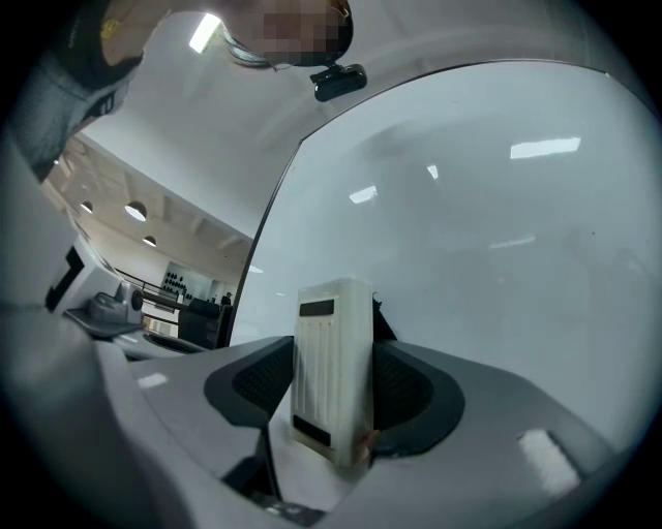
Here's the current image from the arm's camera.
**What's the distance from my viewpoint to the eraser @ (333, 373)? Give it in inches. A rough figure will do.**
3 inches

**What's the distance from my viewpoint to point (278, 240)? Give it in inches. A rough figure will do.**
11 inches

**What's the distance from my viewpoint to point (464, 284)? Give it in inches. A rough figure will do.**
4 inches

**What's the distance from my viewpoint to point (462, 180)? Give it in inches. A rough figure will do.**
5 inches

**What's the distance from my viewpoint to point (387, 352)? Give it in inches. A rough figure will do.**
3 inches

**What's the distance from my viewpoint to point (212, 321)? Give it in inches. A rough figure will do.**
58 inches

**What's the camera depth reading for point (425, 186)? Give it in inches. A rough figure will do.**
6 inches

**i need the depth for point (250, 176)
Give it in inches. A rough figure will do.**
94 inches

